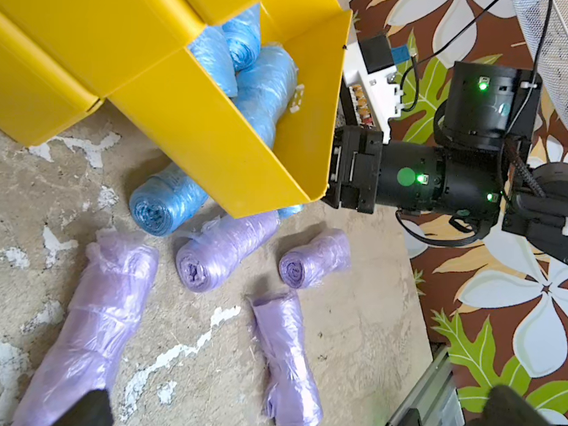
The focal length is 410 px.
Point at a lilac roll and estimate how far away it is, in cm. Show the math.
Pixel: (82, 362)
Edge pixels: (60, 332), (120, 358)
Size in the image = √((120 − 60)² + (358 − 332)²) = 65 px
True size ≈ 3.3 cm
Distance = focal length × true size ÷ size in the image = 410 × 3.3 ÷ 65 = 20.8 cm
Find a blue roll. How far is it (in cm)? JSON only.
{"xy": [208, 48], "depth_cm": 21.7}
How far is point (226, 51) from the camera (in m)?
0.230
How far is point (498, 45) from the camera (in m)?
0.707
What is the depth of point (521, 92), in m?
0.317
